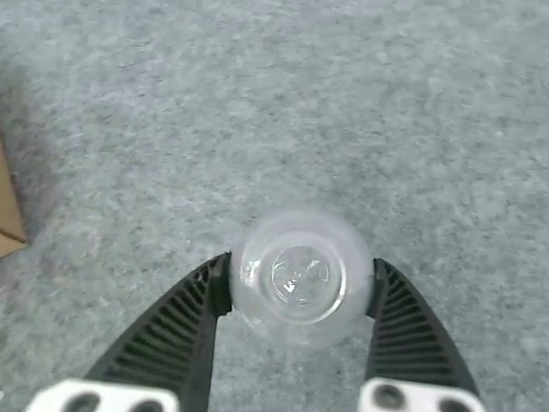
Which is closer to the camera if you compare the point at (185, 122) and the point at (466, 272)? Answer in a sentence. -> Of the point at (185, 122) and the point at (466, 272), nearest the camera position is the point at (466, 272).
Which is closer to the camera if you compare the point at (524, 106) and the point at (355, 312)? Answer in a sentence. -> Of the point at (524, 106) and the point at (355, 312), nearest the camera position is the point at (355, 312).
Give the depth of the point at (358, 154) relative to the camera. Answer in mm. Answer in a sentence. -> The camera is separated from the point at (358, 154) by 249 mm.
